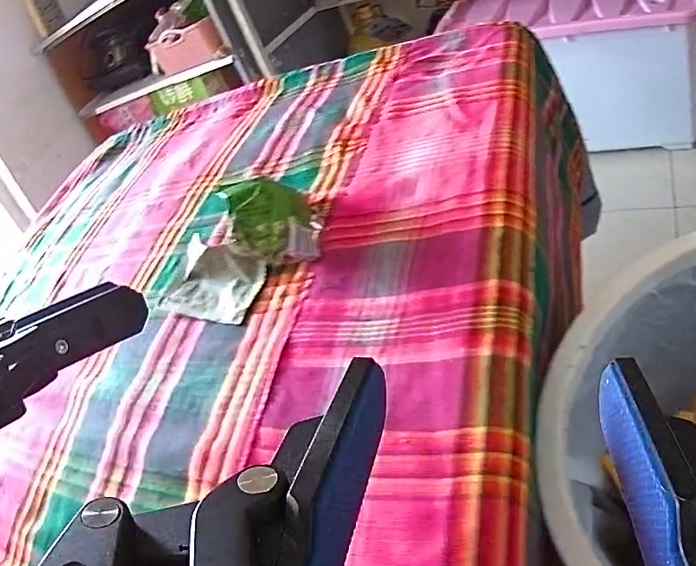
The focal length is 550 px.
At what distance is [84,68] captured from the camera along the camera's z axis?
1437mm

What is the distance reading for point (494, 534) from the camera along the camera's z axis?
0.547 ft

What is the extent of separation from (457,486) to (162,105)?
1443mm

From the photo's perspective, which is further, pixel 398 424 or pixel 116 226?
pixel 116 226

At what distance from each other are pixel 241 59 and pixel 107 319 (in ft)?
3.522

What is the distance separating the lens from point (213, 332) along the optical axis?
30.9 cm

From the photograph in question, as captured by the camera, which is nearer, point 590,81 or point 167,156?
point 167,156

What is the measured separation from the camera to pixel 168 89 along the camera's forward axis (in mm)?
1347

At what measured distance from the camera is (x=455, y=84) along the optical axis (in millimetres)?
395

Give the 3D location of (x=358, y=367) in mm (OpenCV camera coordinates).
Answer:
(2, 18, 116)

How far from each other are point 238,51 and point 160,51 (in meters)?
0.226

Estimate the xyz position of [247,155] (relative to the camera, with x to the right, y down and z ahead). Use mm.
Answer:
(-89, -106, 459)

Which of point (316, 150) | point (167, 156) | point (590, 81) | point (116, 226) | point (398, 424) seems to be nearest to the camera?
point (398, 424)

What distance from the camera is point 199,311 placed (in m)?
0.326

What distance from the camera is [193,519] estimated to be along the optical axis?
0.247 feet

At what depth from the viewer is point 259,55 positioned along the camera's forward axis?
3.711 ft

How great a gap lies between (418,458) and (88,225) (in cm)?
45.2

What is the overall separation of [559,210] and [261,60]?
952 millimetres

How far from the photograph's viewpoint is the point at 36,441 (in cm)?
31.6

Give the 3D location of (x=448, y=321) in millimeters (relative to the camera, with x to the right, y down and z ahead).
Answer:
(44, 17, 240)

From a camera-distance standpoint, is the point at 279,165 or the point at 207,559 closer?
the point at 207,559

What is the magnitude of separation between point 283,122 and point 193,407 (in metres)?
0.288

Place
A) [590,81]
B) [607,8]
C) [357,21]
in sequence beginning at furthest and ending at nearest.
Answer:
[357,21] → [590,81] → [607,8]
